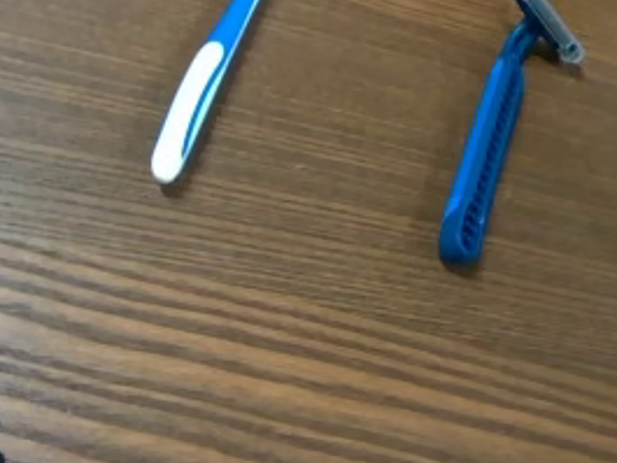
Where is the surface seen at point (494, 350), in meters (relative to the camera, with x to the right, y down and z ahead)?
(0.055, 0.034, 0.220)

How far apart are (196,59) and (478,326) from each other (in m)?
0.116

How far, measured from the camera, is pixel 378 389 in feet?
0.680

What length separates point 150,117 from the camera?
227 millimetres

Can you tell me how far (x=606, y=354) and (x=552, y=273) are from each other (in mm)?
29

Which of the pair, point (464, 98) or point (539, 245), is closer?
point (539, 245)

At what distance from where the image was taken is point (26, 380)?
18.8 cm

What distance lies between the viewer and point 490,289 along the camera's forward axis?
0.229m

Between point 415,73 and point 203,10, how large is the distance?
75mm

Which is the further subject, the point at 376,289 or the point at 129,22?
the point at 129,22

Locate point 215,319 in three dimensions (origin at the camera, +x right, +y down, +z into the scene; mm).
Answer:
(-24, 23, 206)

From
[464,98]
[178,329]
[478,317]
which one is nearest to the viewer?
[178,329]

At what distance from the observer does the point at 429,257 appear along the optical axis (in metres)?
0.229

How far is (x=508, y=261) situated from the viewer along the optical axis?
0.235m

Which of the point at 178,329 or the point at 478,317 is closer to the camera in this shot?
the point at 178,329

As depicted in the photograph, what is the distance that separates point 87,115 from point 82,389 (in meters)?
0.080

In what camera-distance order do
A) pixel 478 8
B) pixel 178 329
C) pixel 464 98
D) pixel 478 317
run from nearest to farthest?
pixel 178 329, pixel 478 317, pixel 464 98, pixel 478 8

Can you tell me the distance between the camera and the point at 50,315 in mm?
196

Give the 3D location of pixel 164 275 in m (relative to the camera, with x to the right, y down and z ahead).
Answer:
(-0.038, 0.011, 0.207)

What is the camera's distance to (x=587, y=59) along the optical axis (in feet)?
0.936

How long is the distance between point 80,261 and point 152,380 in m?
0.037

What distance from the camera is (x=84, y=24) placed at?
9.31 inches

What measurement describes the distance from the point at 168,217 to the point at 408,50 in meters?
0.108
